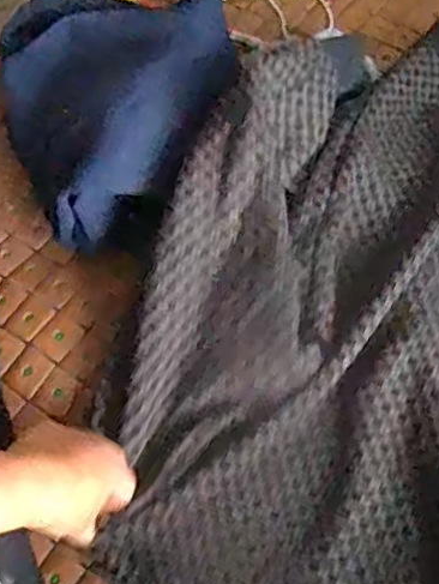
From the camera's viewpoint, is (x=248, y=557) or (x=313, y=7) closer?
(x=248, y=557)

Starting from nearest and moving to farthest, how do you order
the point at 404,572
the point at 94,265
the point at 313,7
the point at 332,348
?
1. the point at 404,572
2. the point at 332,348
3. the point at 94,265
4. the point at 313,7

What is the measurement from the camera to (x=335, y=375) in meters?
0.55

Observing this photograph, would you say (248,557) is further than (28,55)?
No

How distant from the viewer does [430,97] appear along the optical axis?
27.32 inches

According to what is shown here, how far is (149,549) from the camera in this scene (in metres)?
0.52

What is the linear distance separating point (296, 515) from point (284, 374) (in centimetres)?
10.8

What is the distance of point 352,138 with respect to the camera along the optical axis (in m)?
0.64

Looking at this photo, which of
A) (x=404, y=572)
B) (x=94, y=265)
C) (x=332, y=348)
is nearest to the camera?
(x=404, y=572)

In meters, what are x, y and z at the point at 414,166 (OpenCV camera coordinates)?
(0.180, -0.117, 0.653)

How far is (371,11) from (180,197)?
1.360 ft

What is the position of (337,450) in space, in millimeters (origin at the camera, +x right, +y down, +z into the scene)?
(92, 123, 549)

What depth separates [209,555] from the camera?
20.80 inches

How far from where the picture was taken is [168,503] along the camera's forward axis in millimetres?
527

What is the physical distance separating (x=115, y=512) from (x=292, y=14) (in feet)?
1.91

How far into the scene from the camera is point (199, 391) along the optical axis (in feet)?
1.82

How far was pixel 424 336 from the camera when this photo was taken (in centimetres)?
58.0

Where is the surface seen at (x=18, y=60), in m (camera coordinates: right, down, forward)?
(-0.187, -0.216, 0.685)

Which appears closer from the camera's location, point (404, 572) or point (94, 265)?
point (404, 572)

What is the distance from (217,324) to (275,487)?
0.13 meters

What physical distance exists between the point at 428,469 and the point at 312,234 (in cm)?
21.2

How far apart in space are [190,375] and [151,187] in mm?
178

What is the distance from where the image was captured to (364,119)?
661 millimetres
